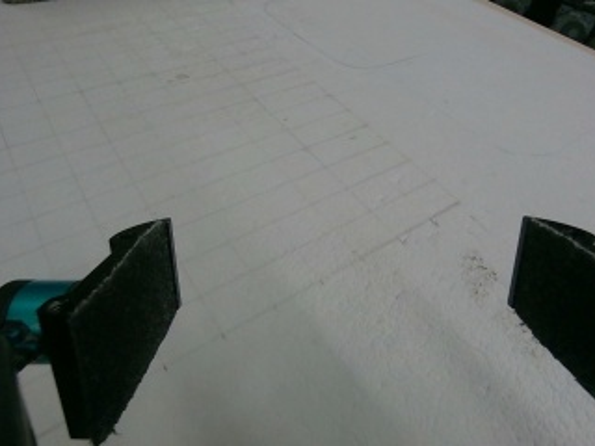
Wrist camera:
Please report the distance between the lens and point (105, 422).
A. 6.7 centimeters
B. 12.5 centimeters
A.
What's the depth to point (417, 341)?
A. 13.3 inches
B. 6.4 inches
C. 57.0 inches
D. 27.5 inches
B.
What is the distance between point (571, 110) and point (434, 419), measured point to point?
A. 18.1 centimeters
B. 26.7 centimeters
B.
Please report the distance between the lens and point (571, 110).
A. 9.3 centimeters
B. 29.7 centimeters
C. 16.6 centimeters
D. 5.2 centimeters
B.
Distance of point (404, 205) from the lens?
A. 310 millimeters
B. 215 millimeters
B.
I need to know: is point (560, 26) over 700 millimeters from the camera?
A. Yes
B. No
A.
